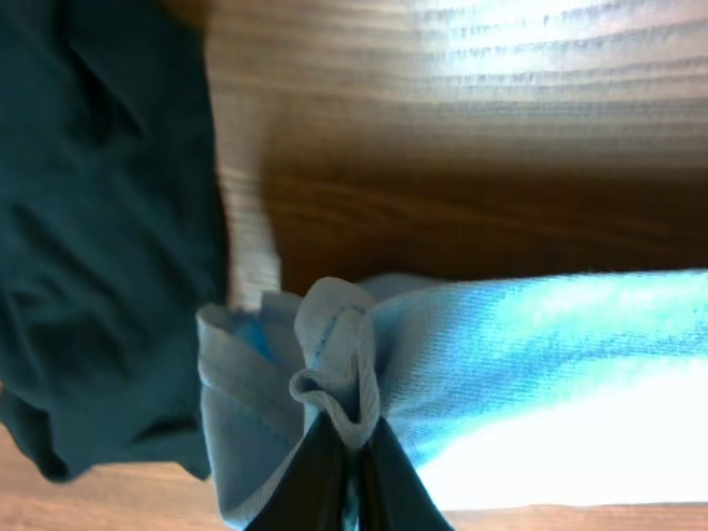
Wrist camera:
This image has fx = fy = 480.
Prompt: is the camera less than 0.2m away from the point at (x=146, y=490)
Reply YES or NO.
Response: NO

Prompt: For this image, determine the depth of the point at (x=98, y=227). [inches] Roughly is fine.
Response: approx. 9in

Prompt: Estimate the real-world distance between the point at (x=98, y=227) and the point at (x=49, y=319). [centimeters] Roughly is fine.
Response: approx. 5cm

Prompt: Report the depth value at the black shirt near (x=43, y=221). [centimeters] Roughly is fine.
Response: approx. 23cm

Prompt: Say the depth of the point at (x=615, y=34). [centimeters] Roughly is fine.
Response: approx. 20cm

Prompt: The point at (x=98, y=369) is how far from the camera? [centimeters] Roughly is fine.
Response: approx. 24cm

